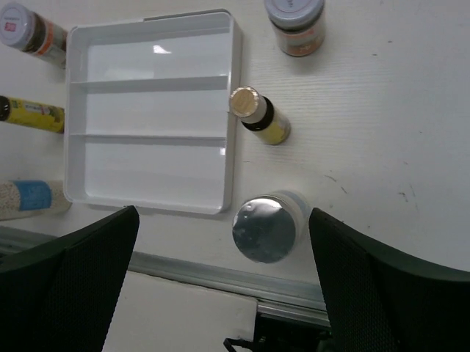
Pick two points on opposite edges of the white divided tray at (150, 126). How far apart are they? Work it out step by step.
Actual span ≈ 27.3 cm
Opposite edges: (148, 207), (155, 18)
Span in the image = √((155 - 148)² + (207 - 18)²) = 189 px
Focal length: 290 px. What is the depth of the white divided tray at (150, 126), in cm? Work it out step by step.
Distance from the camera = focal length · actual span / span in the image = 290 · 27.3 / 189 = 41.9 cm
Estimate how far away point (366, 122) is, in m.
0.355
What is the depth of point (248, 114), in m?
0.246
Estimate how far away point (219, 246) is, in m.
0.419
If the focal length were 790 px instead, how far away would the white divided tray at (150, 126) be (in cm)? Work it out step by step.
Distance from the camera = focal length · actual span / span in the image = 790 · 27.3 / 189 = 114.1 cm
